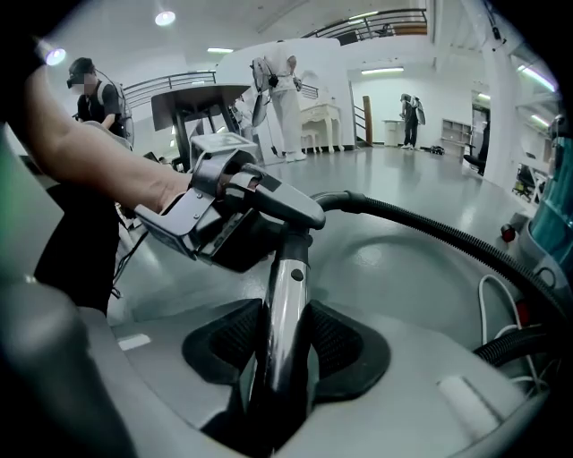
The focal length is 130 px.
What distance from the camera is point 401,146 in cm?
294.0

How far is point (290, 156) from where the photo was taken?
1600mm

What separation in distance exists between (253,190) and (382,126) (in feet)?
18.16

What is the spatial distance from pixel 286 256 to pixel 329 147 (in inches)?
92.21

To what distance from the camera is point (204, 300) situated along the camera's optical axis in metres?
0.23

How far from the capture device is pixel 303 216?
0.439 ft

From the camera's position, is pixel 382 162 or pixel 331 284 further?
pixel 382 162

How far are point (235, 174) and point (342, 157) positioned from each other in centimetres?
162.7

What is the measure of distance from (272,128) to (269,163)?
52.74 inches

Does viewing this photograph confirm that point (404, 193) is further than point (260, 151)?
No

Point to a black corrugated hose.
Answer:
(429, 229)

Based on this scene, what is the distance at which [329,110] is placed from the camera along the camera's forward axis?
1575mm

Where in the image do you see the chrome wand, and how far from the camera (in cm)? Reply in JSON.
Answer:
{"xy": [286, 304], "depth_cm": 9.5}

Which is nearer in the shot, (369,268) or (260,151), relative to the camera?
(369,268)

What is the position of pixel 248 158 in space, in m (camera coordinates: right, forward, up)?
(-0.043, 0.140, 0.083)

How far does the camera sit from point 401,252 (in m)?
0.23

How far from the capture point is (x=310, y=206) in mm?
139

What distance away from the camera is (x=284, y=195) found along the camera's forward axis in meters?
0.13

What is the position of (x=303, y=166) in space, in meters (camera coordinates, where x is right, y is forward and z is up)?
(0.159, 1.194, 0.610)
